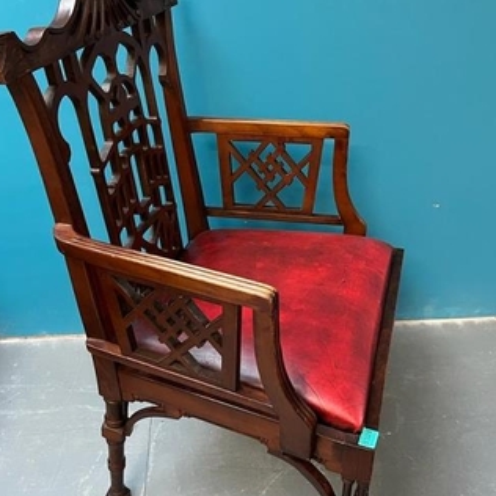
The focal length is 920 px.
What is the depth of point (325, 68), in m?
1.933
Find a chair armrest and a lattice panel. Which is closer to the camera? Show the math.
Chair armrest: pixel (181, 288), depth: about 141.8 cm
Lattice panel: pixel (121, 135), depth: about 162.4 cm
Depths: 141.8 < 162.4
Answer: chair armrest
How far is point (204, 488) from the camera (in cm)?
186.9
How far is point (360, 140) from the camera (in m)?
2.028
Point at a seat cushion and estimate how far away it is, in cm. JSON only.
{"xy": [311, 308], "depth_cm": 159.9}
